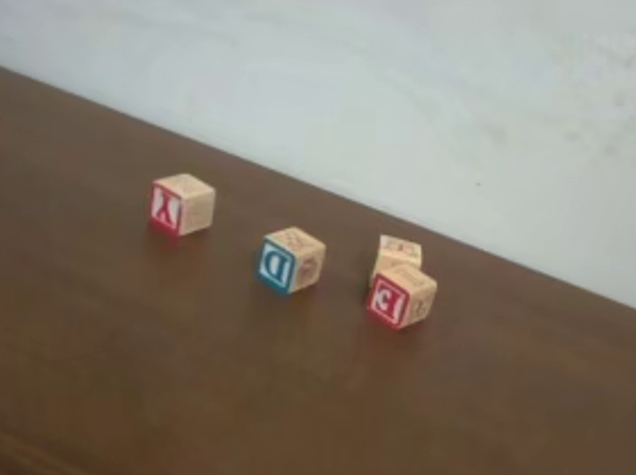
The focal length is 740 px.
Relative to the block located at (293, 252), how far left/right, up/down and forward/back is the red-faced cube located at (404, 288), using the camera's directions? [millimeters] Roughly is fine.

right: 70, down: 23, forward: 2

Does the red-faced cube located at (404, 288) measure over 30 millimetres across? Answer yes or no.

Yes

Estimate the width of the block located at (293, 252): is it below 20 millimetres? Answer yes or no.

No

